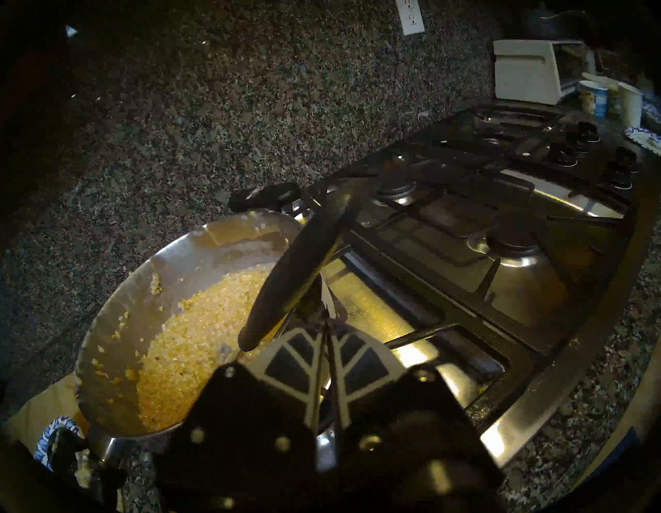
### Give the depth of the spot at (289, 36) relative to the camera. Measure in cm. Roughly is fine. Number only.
43

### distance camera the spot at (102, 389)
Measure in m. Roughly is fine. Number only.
0.15

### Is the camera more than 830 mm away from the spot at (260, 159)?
Nope.

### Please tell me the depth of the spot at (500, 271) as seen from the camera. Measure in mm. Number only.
268

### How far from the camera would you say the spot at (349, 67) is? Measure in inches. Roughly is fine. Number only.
20

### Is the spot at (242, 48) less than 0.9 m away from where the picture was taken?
Yep.

